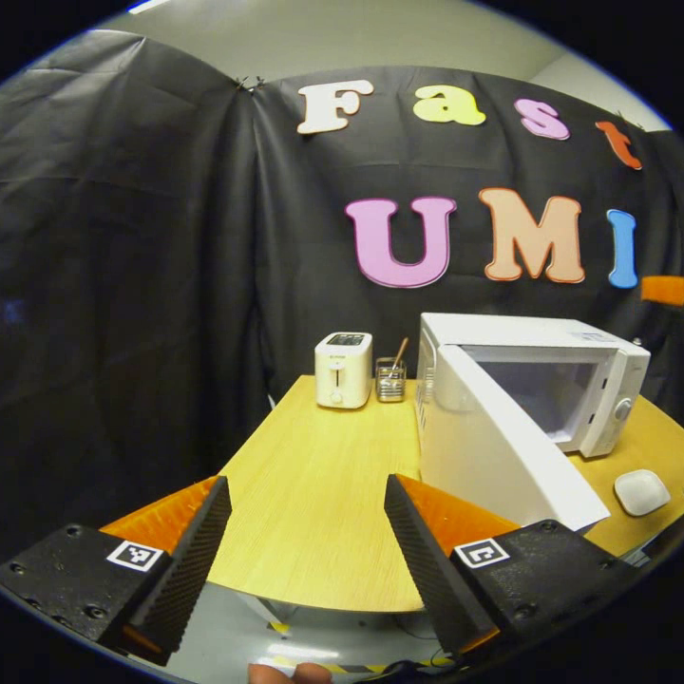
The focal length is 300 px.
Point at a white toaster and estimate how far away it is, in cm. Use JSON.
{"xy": [344, 370], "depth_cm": 63.7}
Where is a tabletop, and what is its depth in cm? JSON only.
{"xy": [317, 475], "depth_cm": 44.2}
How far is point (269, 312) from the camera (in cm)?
89.4
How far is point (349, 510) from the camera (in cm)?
36.0
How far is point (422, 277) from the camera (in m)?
0.78
